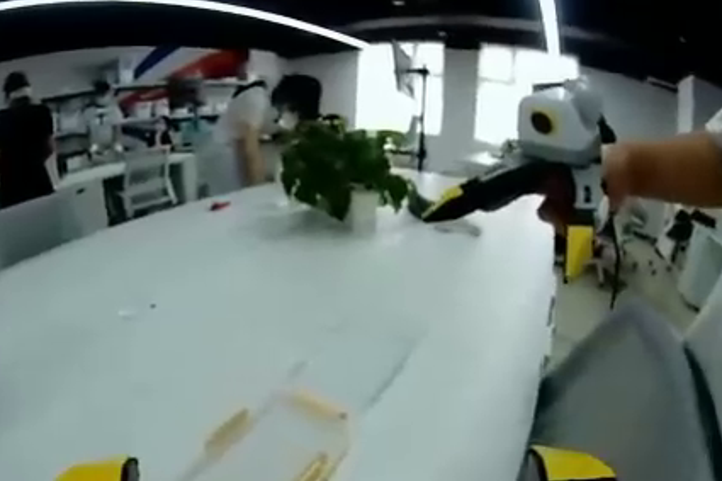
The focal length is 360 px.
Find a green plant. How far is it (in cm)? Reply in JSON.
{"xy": [330, 158], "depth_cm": 83.4}
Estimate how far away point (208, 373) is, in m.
0.44
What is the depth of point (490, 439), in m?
0.34
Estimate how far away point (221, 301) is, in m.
0.60
